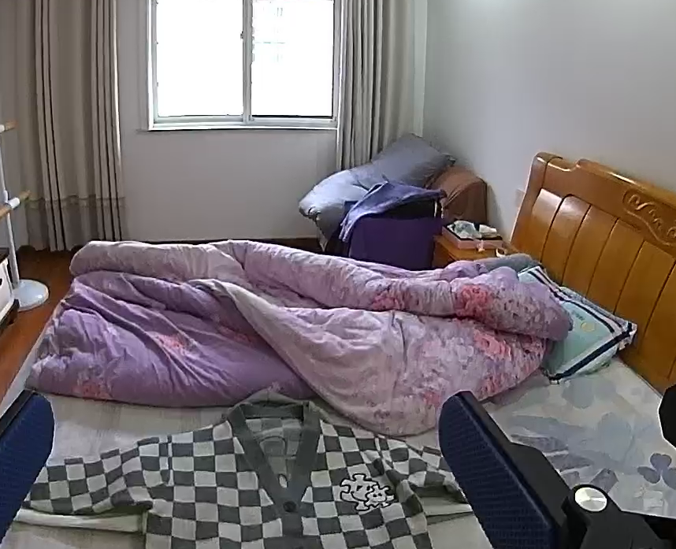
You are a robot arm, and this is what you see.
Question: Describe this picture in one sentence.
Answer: A bedroom with a rumpled floral quilt and a piece of clothing laid out on a wooden-headed bed, seen between two gripper fingers, with a bright window at the back.

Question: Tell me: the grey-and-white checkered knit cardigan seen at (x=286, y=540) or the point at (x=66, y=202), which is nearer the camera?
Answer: grey-and-white checkered knit cardigan seen at (x=286, y=540)

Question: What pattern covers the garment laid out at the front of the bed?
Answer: It has a checkered pattern of dark and light squares.

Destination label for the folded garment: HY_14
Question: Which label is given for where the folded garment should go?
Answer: HY_14

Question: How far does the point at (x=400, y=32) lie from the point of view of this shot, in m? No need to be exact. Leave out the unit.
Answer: 3.5

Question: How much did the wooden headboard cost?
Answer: The photo can't tell that.

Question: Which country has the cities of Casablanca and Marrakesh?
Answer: Both cities are in Morocco.

